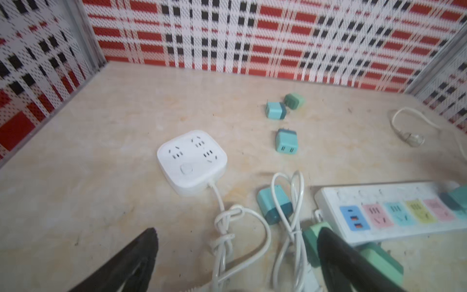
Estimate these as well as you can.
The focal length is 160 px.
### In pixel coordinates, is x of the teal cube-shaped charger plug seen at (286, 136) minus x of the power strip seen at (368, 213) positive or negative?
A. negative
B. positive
A

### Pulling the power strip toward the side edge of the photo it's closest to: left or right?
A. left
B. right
B

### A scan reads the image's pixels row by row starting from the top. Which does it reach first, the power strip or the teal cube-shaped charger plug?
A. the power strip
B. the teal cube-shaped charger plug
B

